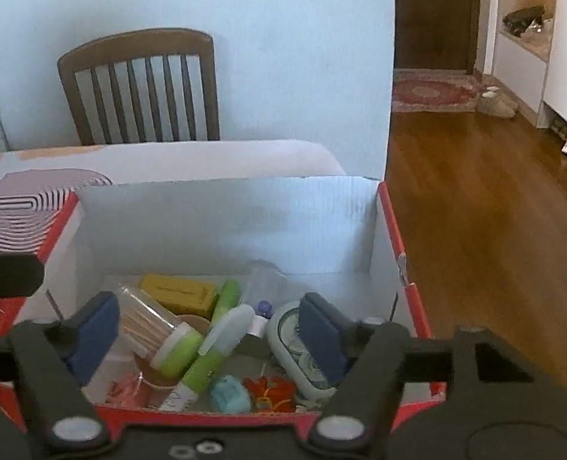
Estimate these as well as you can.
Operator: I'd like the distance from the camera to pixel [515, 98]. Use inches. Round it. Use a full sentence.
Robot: Measured from the camera, pixel [515, 98] is 96 in away.
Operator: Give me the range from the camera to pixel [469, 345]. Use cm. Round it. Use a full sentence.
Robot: Pixel [469, 345] has a depth from the camera of 9 cm.
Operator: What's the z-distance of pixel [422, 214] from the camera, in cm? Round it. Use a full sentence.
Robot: From the lens, pixel [422, 214] is about 173 cm away.
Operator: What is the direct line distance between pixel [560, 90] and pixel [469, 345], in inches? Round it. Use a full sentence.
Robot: The vector from pixel [560, 90] to pixel [469, 345] has a length of 98 in.
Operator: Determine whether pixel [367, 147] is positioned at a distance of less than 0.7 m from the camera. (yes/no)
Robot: No
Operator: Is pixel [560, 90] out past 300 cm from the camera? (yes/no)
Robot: No
